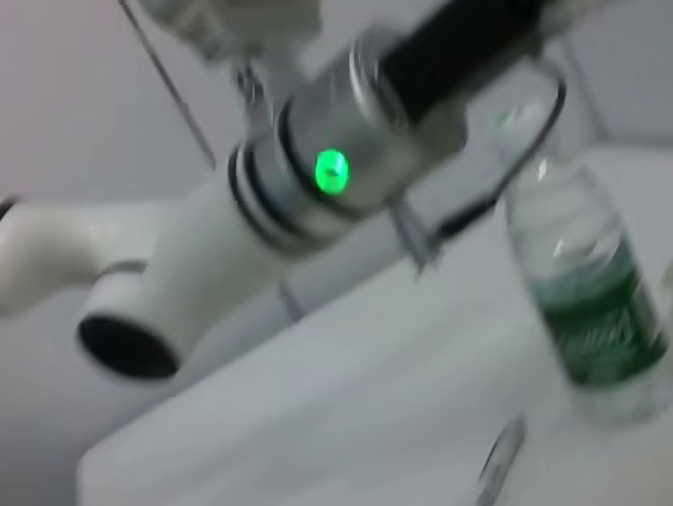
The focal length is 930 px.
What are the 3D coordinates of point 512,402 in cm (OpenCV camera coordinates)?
(11.2, 9.5, 58.1)

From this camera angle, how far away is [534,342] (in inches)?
25.17

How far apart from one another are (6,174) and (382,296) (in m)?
0.348

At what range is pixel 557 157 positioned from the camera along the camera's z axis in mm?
472

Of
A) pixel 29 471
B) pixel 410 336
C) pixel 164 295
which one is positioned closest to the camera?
pixel 164 295

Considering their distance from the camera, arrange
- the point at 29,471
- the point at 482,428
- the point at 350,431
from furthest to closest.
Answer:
the point at 29,471 > the point at 350,431 > the point at 482,428

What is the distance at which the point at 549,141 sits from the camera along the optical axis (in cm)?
46.7

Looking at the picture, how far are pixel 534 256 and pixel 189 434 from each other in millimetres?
409

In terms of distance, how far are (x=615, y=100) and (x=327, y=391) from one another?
1.388ft

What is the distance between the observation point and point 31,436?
875 millimetres

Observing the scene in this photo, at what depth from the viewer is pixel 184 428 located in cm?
80.6

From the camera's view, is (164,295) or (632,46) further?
(632,46)

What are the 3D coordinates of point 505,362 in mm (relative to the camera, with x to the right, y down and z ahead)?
(116, 76, 634)

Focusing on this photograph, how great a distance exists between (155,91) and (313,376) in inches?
12.12

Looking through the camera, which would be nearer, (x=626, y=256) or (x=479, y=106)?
(x=626, y=256)

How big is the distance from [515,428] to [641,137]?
464mm

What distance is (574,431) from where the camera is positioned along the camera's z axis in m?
0.520

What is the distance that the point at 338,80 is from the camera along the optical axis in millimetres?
391

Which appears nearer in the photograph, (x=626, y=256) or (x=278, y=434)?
(x=626, y=256)

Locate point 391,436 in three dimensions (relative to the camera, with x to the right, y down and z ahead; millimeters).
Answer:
(37, 123, 617)

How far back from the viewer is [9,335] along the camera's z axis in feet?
2.809

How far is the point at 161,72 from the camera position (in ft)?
2.866

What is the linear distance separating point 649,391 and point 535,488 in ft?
0.263
